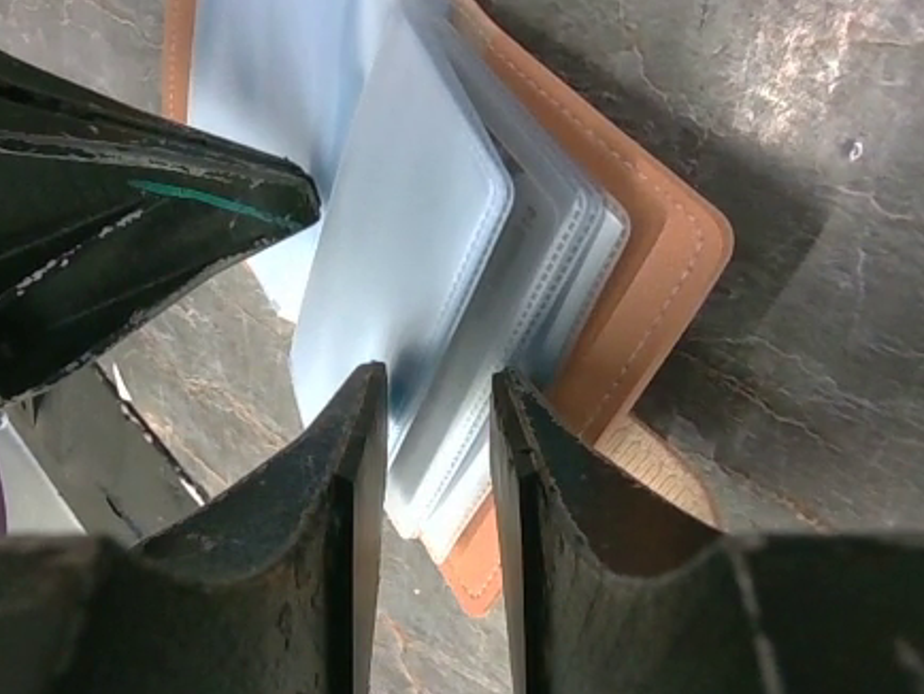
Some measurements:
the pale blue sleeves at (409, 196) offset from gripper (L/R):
left by 0.4 centimeters
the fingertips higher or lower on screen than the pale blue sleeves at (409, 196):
lower
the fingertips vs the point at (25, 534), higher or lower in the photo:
higher
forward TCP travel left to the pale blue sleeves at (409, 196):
2.6 centimeters
